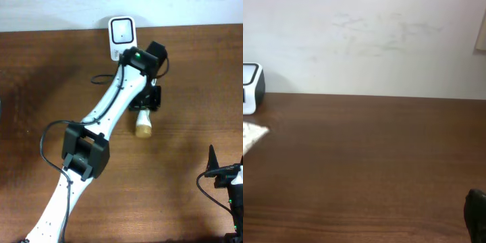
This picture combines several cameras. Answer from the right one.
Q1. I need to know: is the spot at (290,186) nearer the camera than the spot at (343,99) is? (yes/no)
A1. Yes

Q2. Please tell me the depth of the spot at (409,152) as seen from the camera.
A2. About 41.5 cm

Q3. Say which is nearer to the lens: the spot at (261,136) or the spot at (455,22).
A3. The spot at (261,136)

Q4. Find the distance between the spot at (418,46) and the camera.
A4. About 58.1 cm

